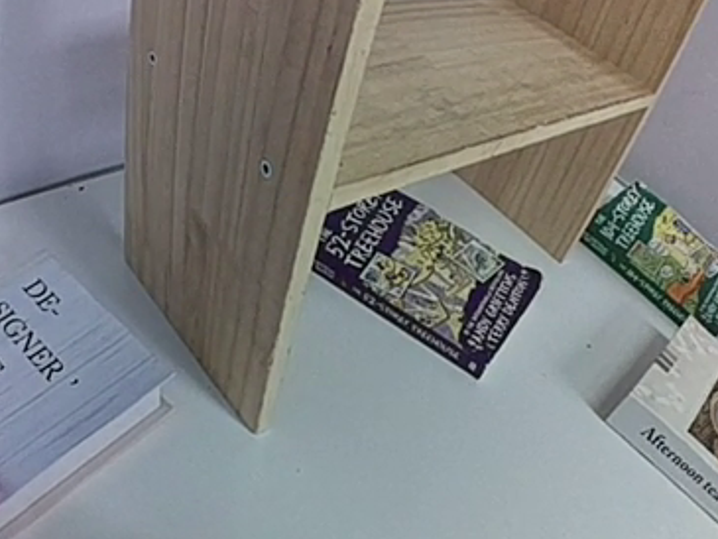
Is point x=101, y=124 nearer than 50 in to the camera or not? (Y/N) Answer: Y
Is the flower-cover book at pixel x=0, y=386 nearer than 30 in to the camera or not? (Y/N) Answer: Y
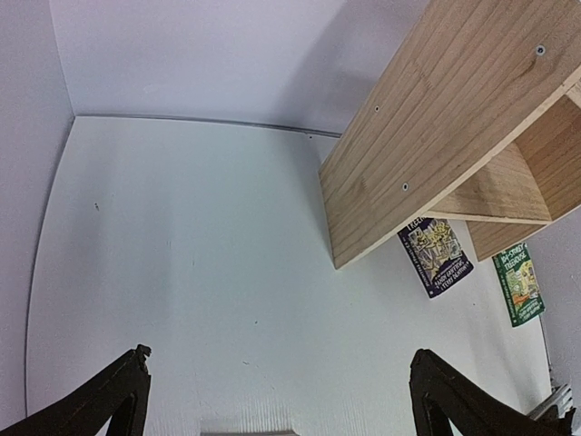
Is the shelf at pixel x=427, y=127 nearer than 9 in to the camera or not? (Y/N) Answer: N
Is point x=502, y=59 nearer than 6 in to the camera or not? (Y/N) Answer: N
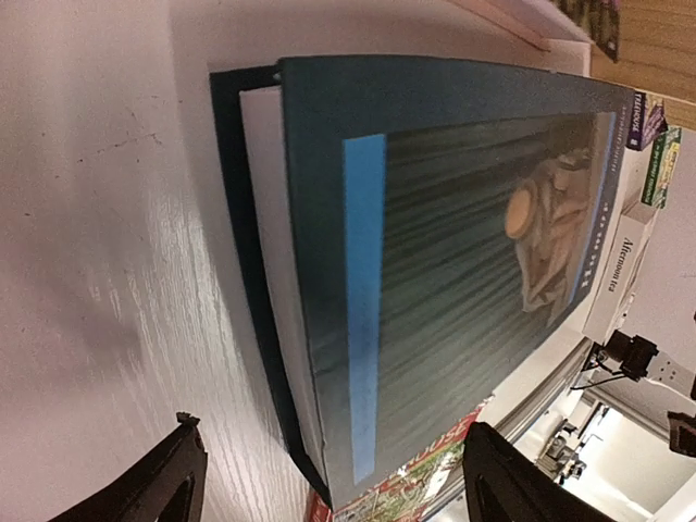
Is the navy book at pixel x=457, y=240 nearer than 3 in to the camera or not? (Y/N) Answer: N
Is point x=432, y=95 nearer than 4.1 in to the camera or not? (Y/N) Answer: Y
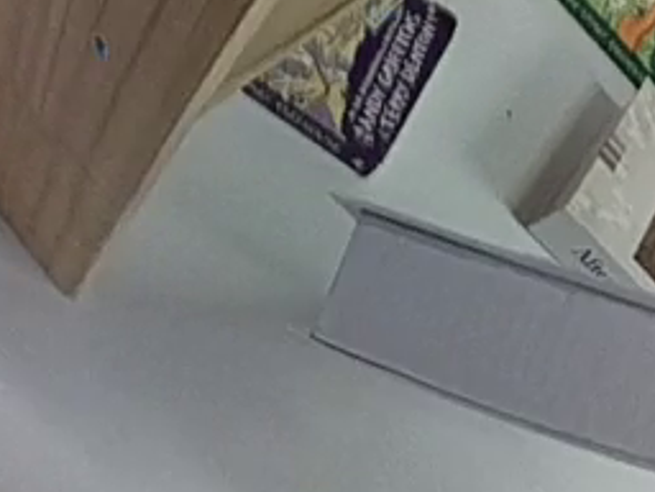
Is point x=431, y=483 nearer than 30 in to the camera or not? (Y/N) Answer: Y
Is point x=154, y=280 nearer than 9.8 in to the camera or not? (Y/N) Answer: N
